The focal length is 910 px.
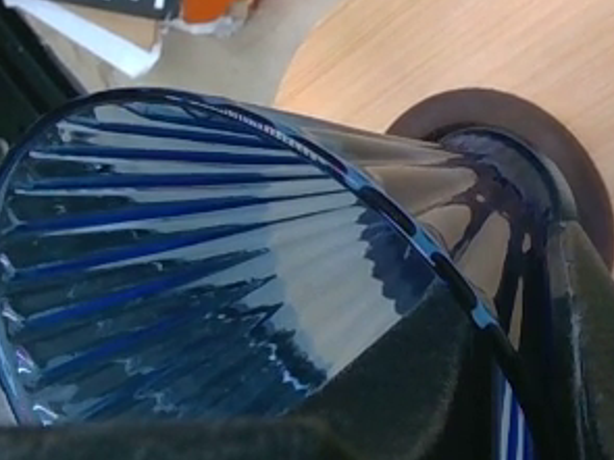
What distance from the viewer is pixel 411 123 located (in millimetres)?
200

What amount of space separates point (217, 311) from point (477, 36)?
75 millimetres

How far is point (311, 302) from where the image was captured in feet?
0.59

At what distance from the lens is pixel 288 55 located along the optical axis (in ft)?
1.30

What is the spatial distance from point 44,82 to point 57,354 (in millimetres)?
343

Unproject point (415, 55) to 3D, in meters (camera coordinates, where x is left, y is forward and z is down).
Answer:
(-0.023, 0.194, -0.038)

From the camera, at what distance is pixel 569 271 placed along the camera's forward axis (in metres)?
0.11

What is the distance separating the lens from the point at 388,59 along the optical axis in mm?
199

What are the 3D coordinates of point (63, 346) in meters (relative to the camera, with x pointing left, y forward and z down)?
(0.037, 0.159, 0.018)

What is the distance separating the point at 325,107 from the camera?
213 millimetres

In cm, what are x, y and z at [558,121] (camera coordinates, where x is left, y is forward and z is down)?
(-5.1, 17.8, -2.2)

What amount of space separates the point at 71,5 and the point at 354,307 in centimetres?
25.6

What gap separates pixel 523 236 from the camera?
0.421 feet

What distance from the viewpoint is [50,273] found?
154 mm

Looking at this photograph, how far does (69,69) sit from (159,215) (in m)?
0.34

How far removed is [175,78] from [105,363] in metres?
0.29

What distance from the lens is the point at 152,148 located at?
150mm
